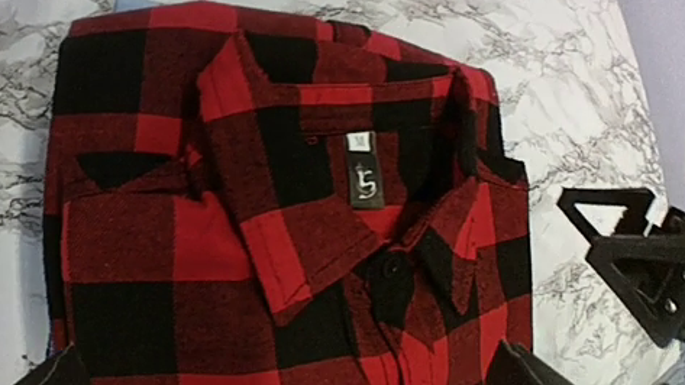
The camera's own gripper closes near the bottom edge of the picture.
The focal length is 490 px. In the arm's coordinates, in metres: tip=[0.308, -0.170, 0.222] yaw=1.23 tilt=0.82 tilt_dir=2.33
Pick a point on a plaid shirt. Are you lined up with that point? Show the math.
Plaid shirt: pixel (254, 320)
Spot straight below the gripper: (194, 335)
Gap right in the picture ~ 0.021 m
Gap up in the picture ~ 0.005 m
Picture right, in the arm's axes = (cos(yaw), sin(yaw)) = (cos(1.23), sin(1.23)) = (0.334, 0.942)
Picture up, in the arm's axes = (-sin(yaw), cos(yaw)) = (-0.942, 0.334)
Move = gap right * picture right + gap up * picture up = 0.021 * (0.334, 0.942) + 0.005 * (-0.942, 0.334) = (0.002, 0.021) m
New position = tip + move = (0.308, -0.170) + (0.002, 0.021) = (0.310, -0.149) m
Length of the move = sqrt(0.002**2 + 0.021**2) = 0.021 m
Lined up (within 0.02 m)? 0.021 >= 0.02, so no
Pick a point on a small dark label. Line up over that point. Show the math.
Small dark label: pixel (367, 191)
Spot straight below the gripper: (194, 335)
Gap right in the picture ~ 0.081 m
Gap up in the picture ~ 0.058 m
Picture right, in the arm's axes = (cos(yaw), sin(yaw)) = (cos(1.23), sin(1.23)) = (0.334, 0.942)
Picture up, in the arm's axes = (-sin(yaw), cos(yaw)) = (-0.942, 0.334)
Move = gap right * picture right + gap up * picture up = 0.081 * (0.334, 0.942) + 0.058 * (-0.942, 0.334) = (-0.028, 0.096) m
New position = tip + move = (0.308, -0.170) + (-0.028, 0.096) = (0.280, -0.074) m
Length of the move = sqrt((-0.028)**2 + 0.096**2) = 0.100 m
Lined up before moving (within 0.02 m)? 0.100 >= 0.02, so no
